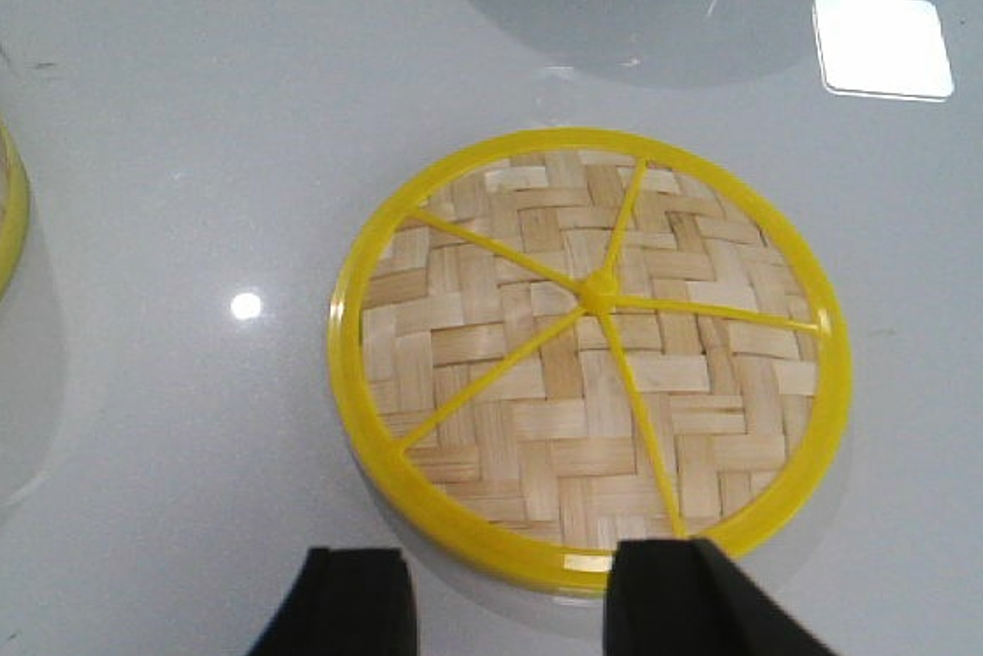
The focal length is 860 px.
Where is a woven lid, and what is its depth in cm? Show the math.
Position in the image: (591, 342)
Edge pixels: (346, 418), (828, 289)
Apparent span = sqrt((828 - 346)**2 + (418 - 289)**2) = 499 px
Physical span ~ 21.7 cm
Depth = focal length * physical span / apparent span = 860 * 21.7 / 499 = 37.4 cm
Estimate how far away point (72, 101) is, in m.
0.433
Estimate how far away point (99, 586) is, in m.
0.329
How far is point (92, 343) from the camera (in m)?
0.374
